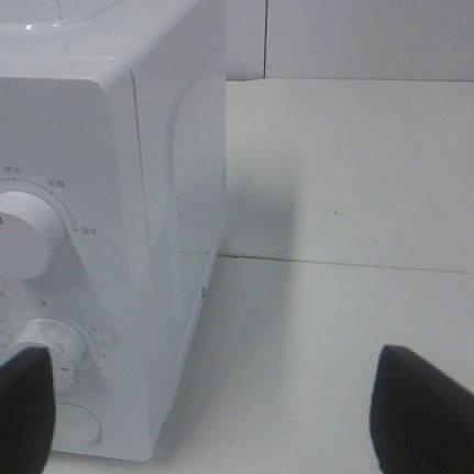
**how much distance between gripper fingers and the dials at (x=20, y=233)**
about 0.146 meters

